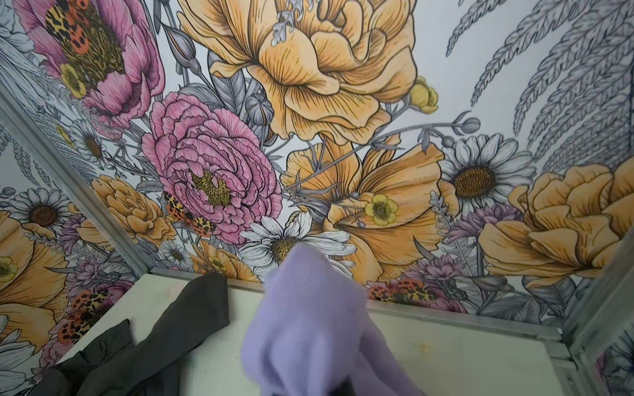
| the surface at column 146, row 34 distance to camera (inches) | 15.1 |
| camera-to-surface at column 358, row 221 distance (inches) | 17.8 |
| viewer distance to the surface at column 526, row 237 (inches) | 14.6 |
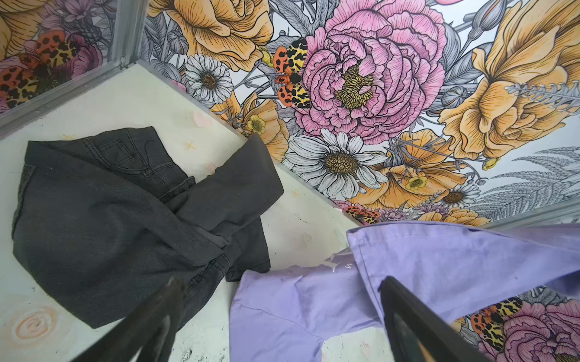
| the surface at column 355, row 18 distance to camera (inches) | 16.3 |
| camera-to-surface at column 53, row 95 distance (inches) | 15.3 |
| viewer distance to the surface at column 476, row 34 (inches) | 15.9 |
